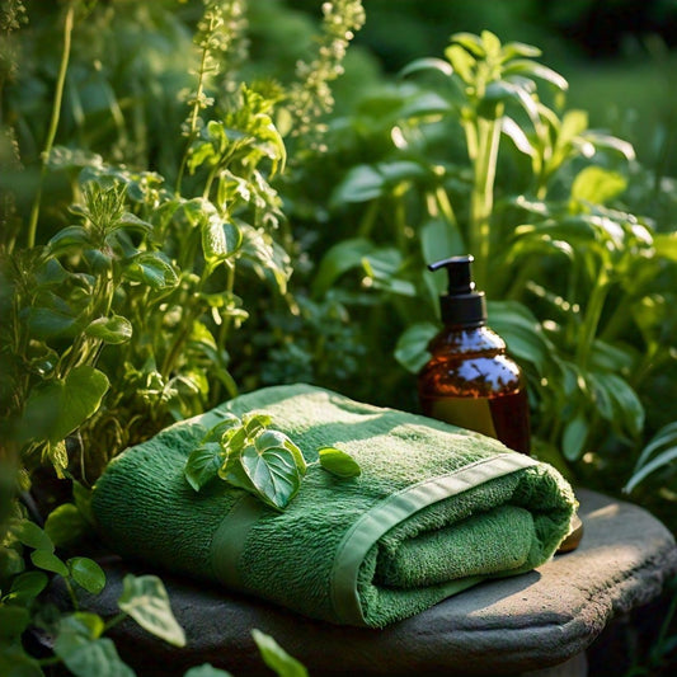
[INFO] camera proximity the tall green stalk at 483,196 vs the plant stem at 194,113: the plant stem
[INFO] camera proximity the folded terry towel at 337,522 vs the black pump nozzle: the folded terry towel
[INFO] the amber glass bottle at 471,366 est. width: 3.0 inches
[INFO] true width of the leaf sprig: 2.4 inches
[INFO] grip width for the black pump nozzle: 1.3 inches
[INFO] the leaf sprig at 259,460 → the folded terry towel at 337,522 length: 3.2 inches
